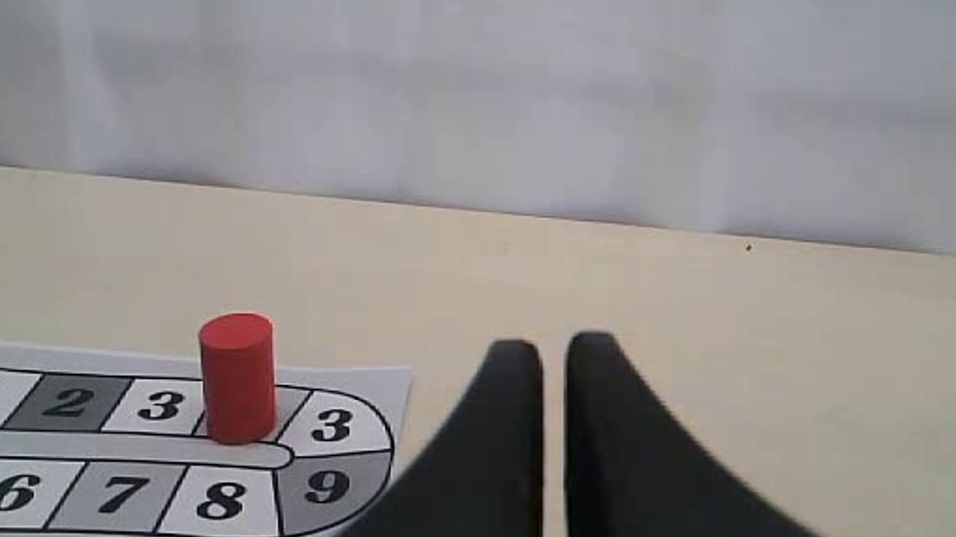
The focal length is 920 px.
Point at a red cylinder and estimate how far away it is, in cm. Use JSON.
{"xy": [237, 338], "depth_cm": 44.5}
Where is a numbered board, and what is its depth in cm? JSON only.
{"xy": [87, 524], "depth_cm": 40.5}
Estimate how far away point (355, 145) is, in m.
0.732
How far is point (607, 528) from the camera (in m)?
0.075
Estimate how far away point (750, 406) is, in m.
0.519
